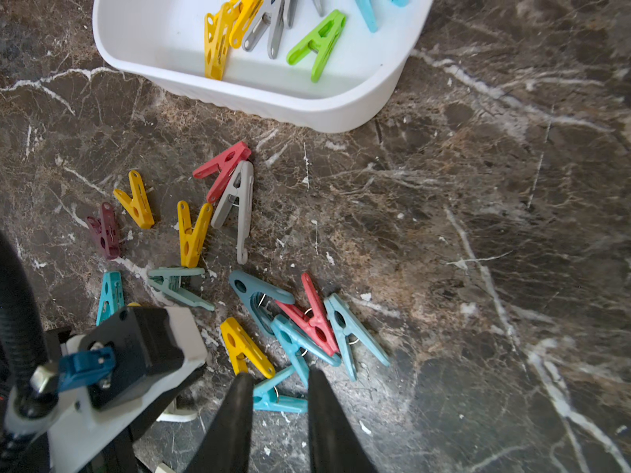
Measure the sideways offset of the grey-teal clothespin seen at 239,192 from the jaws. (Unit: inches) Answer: Best guess: 1.3 inches to the left.
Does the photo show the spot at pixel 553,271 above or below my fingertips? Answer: In the photo, the spot at pixel 553,271 is above the fingertips.
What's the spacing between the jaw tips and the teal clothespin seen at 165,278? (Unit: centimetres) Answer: It's 17.7 centimetres.
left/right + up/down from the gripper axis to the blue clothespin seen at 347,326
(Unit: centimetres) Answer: Go 4.6 centimetres to the right and 4.7 centimetres down.
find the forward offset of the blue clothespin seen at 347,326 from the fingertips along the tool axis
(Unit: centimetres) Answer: Estimated 7.6 centimetres.
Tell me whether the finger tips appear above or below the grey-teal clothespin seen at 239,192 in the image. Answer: In the image, the finger tips are below the grey-teal clothespin seen at 239,192.
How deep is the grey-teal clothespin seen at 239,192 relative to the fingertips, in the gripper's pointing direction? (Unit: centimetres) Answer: It's 14.3 centimetres.
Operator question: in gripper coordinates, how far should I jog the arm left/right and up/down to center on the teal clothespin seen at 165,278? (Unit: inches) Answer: The sideways and vertical offset from the gripper's axis to the teal clothespin seen at 165,278 is 4.1 inches to the left and 2.0 inches down.
